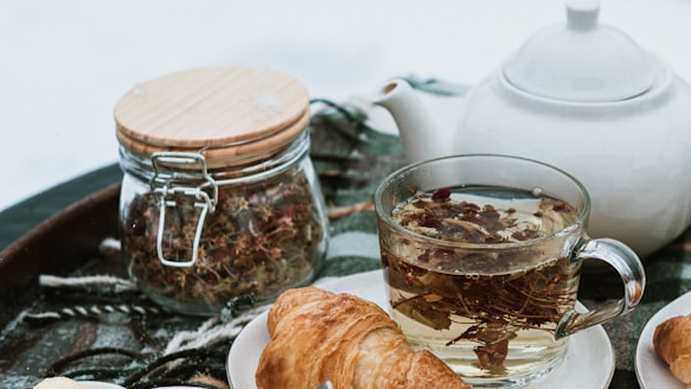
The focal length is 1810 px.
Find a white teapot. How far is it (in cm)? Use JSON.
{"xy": [601, 127], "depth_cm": 95.8}
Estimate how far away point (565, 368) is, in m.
0.910
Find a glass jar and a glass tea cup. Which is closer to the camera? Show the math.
Glass jar: at (218, 189), depth ≈ 93.6 cm
Glass tea cup: at (494, 263), depth ≈ 84.2 cm
Comparison: 84.2 < 93.6
Closer to the camera: glass tea cup
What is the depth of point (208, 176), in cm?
92.6
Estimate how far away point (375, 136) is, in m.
1.178
